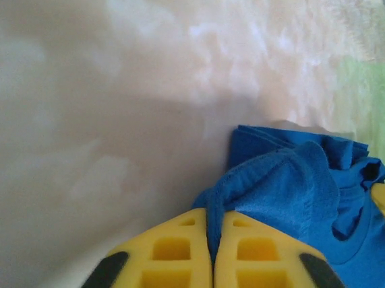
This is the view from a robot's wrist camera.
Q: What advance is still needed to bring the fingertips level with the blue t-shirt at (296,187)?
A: 0.9 inches
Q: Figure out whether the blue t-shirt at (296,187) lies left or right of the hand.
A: Right
